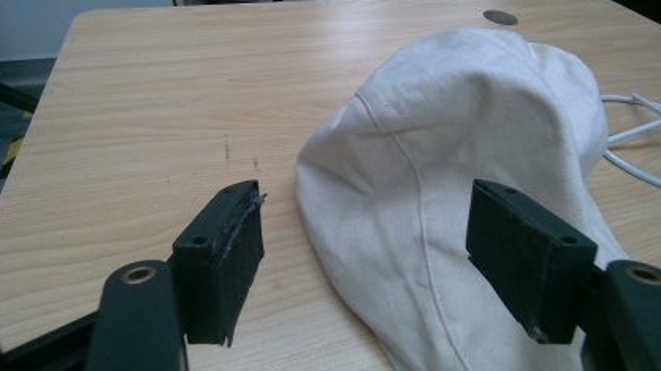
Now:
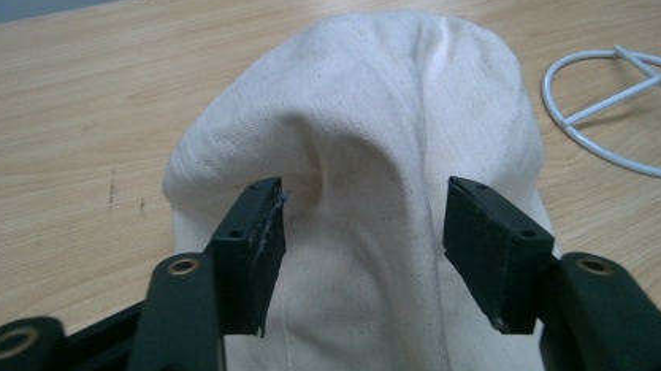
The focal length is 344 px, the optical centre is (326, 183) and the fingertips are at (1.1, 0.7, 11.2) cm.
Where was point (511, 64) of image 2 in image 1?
[589, 76]
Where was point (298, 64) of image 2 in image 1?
[458, 49]
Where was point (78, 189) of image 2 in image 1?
[197, 145]
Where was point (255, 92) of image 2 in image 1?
[432, 62]
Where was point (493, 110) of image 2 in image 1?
[579, 105]
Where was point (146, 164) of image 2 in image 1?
[254, 132]
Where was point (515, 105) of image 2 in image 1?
[596, 103]
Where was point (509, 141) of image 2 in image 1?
[593, 127]
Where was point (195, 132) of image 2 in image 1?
[381, 85]
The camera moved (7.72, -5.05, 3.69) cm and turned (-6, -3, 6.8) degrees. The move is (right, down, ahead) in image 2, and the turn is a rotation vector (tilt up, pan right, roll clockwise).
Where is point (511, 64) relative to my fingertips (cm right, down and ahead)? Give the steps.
Same point in image 1: (589, 76)
Lens distortion: small
Corrected for the turn = (589, 76) rotated by (6, 3, -6.8) degrees = (613, -6)
Shift in x = 613 − 511 = 102 px
Pixels from centre = 613 − 326 = 287 px
Depth = (focal length × move right − pixels from centre × move ahead) ÷ shift = (344 × 7.72 − 287 × 3.69) ÷ 102 = (2655.68 − 1059.03) ÷ 102 = 1596.65 ÷ 102 = 15.7 cm
Right of the camera = (x − centre x) × depth ÷ focal length = (511 − 326) × 15.7 ÷ 344 = 8.4 cm
Down from the camera = (y − centre y) × depth ÷ focal length = (64 − 183) × 15.7 ÷ 344 = -5.4 cm
Offset = (right, down, depth) − fingertips = (8.4, -5.4, 15.7) − (1.1, 0.7, 11.2) = (7.3, -6.1, 4.5) cm
If I closed now, would that point be between the fingertips? no
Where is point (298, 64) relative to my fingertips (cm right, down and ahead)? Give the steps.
Same point in image 1: (458, 49)
Lens distortion: small
Corrected for the turn = (458, 49) rotated by (6, 3, -6.8) degrees = (466, -15)
Shift in x = 466 − 298 = 168 px
Pixels from centre = 466 − 326 = 140 px
Depth = (focal length × move right − pixels from centre × move ahead) ÷ shift = (344 × 7.72 − 140 × 3.69) ÷ 168 = (2655.68 − 516.6) ÷ 168 = 2139.08 ÷ 168 = 12.7 cm
Right of the camera = (x − centre x) × depth ÷ focal length = (298 − 326) × 12.7 ÷ 344 = -1.0 cm
Down from the camera = (y − centre y) × depth ÷ focal length = (64 − 183) × 12.7 ÷ 344 = -4.4 cm
Offset = (right, down, depth) − fingertips = (-1.0, -4.4, 12.7) − (1.1, 0.7, 11.2) = (-2.1, -5.1, 1.5) cm
If I closed now, would that point be between the fingertips? no
